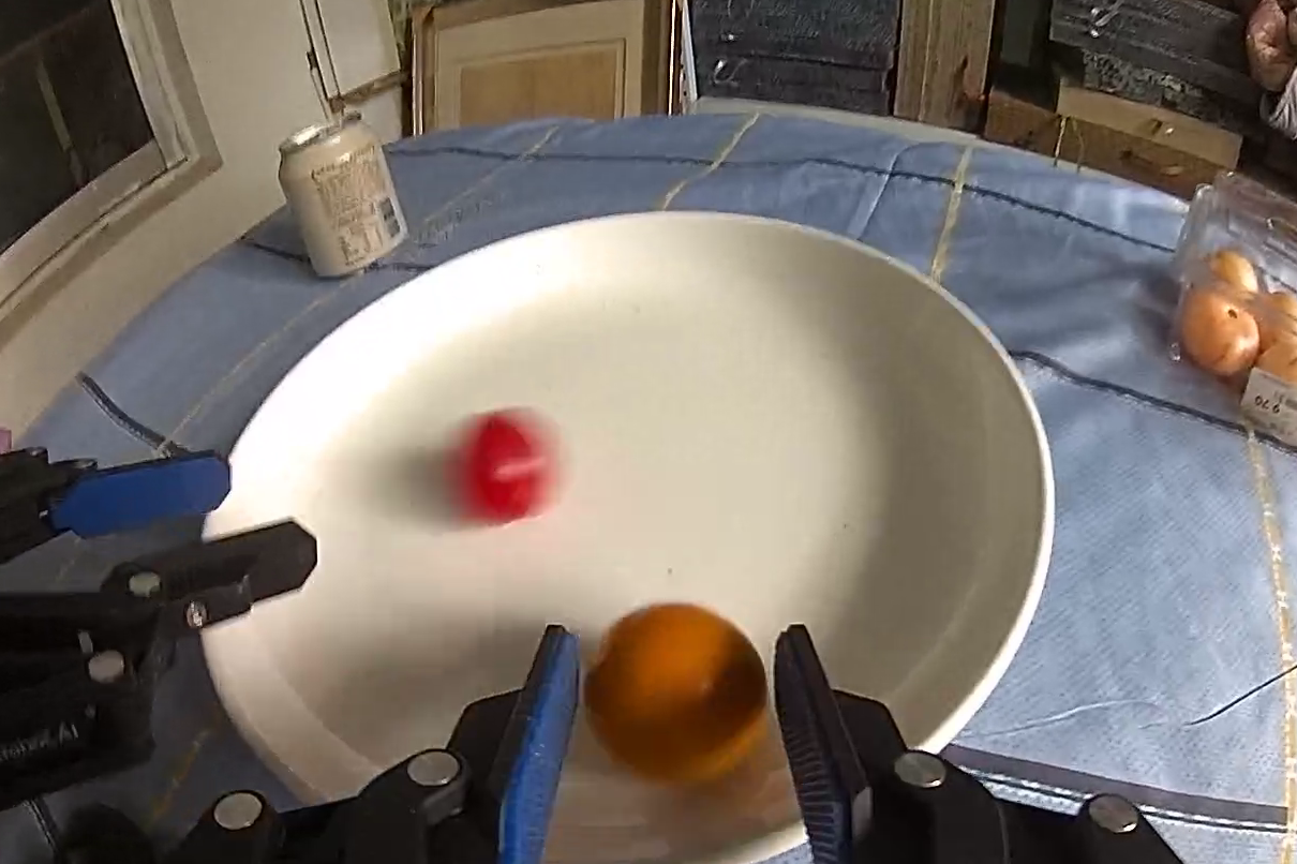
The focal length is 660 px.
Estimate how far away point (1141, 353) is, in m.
0.23
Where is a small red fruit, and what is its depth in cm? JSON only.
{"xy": [505, 466], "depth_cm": 18.2}
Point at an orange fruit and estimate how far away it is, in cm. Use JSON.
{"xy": [676, 689], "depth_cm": 11.6}
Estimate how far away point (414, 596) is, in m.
0.18
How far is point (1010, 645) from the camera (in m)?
0.12
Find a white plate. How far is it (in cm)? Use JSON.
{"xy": [738, 368], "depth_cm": 23.8}
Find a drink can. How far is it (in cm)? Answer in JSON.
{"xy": [343, 196], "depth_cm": 31.6}
